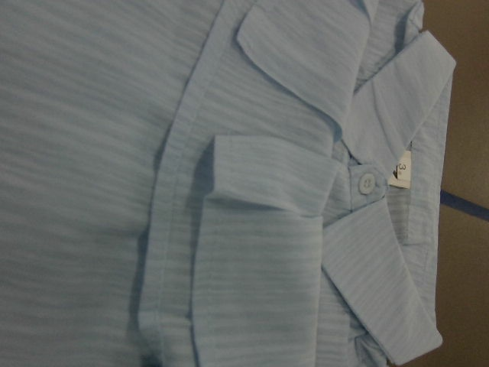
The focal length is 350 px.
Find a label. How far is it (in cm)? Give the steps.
Position in the image: (399, 179)
Endpoints: (398, 187), (403, 153)
Apparent size = √((403 - 398)² + (187 - 153)²) = 34 px
Physical size ≈ 2.3 cm
Distance from the camera = focal length · physical size / apparent size = 350 · 2.3 / 34 = 23.7 cm
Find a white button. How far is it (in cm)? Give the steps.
Position in the image: (367, 180)
Endpoints: (367, 173), (367, 194)
Apparent size = 194 - 173 = 21 px
Physical size ≈ 1.3 cm
Distance from the camera = focal length · physical size / apparent size = 350 · 1.3 / 21 = 21.7 cm
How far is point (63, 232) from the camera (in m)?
0.12
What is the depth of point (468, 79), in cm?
28.1
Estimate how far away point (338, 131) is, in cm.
18.8
